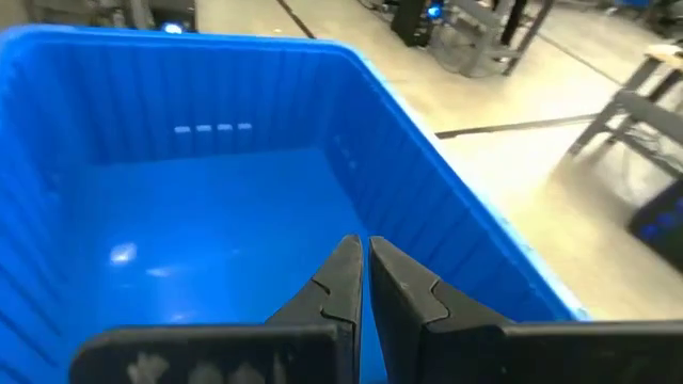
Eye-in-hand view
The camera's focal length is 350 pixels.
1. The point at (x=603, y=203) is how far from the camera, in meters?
The point at (x=603, y=203) sits about 2.308 m away.
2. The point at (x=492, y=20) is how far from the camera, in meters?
The point at (x=492, y=20) sits about 2.975 m away.
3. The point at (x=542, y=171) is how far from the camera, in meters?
The point at (x=542, y=171) sits about 2.434 m away.
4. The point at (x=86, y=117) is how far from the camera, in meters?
The point at (x=86, y=117) sits about 0.466 m away.
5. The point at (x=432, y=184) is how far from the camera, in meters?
The point at (x=432, y=184) sits about 0.400 m away.
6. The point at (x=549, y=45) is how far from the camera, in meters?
The point at (x=549, y=45) sits about 4.364 m away.
